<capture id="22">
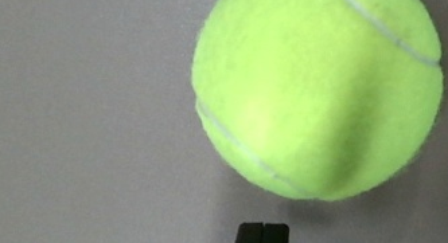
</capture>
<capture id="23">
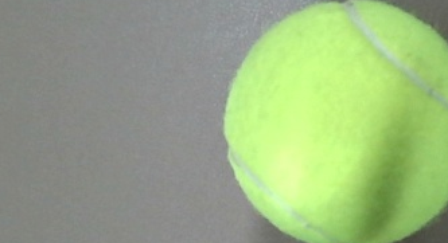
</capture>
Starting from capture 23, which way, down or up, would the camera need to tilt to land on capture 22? down
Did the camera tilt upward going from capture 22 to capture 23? yes
